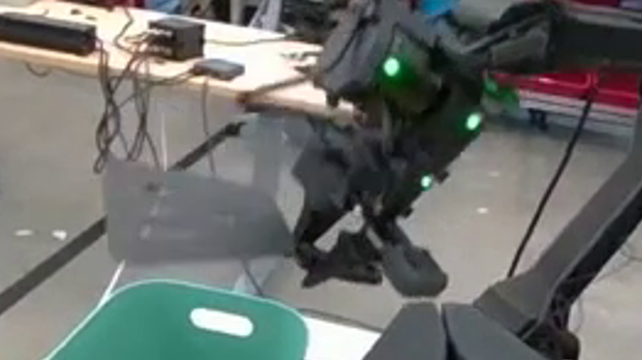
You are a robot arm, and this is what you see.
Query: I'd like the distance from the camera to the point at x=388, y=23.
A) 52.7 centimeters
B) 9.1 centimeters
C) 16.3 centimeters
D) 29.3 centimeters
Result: A
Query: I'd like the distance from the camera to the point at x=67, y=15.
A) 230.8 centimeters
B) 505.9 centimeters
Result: A
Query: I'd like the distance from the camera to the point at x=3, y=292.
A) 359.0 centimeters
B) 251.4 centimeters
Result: B
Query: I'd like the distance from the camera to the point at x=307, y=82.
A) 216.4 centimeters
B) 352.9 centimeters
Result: A
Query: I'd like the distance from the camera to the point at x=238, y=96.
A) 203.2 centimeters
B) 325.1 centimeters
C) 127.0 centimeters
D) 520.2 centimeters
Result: A
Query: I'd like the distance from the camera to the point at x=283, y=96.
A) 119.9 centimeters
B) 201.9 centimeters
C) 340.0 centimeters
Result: B
